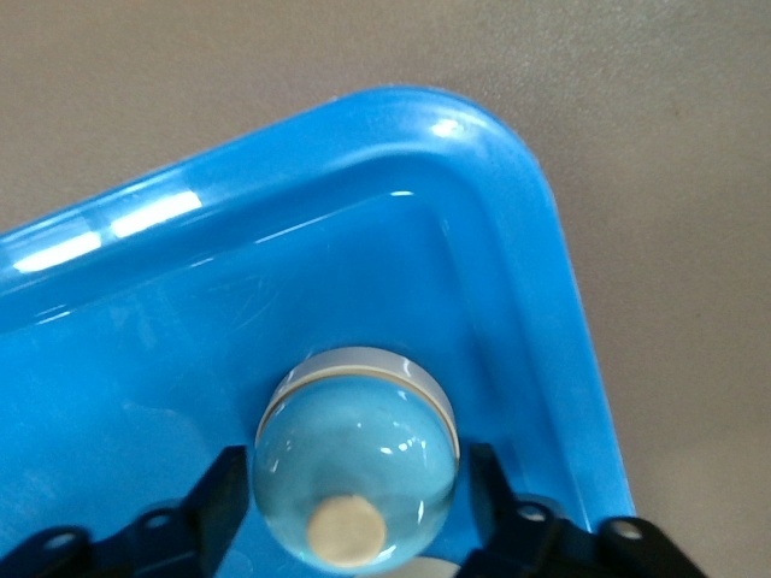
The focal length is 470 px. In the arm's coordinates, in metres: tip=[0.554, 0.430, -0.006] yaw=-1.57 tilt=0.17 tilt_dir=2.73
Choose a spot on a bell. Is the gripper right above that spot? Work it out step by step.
Bell: pixel (355, 464)
Spot straight below the gripper: (357, 460)
Gap right in the picture: about 0.005 m
Gap up in the picture: about 0.027 m
Picture right, in the arm's axes = (cos(yaw), sin(yaw)) = (cos(-1.57), sin(-1.57)) = (0.001, -1.000)
Picture up, in the arm's axes = (-sin(yaw), cos(yaw)) = (1.000, 0.001)
Move = gap right * picture right + gap up * picture up = 0.005 * (0.001, -1.000) + 0.027 * (1.000, 0.001) = (0.027, -0.005) m
New position = tip + move = (0.554, 0.430) + (0.027, -0.005) = (0.581, 0.425) m
Length of the move = sqrt(0.027^2 + (-0.005)^2) = 0.027 m
Lined up (within 0.02 m)? 0.027 >= 0.02, so no
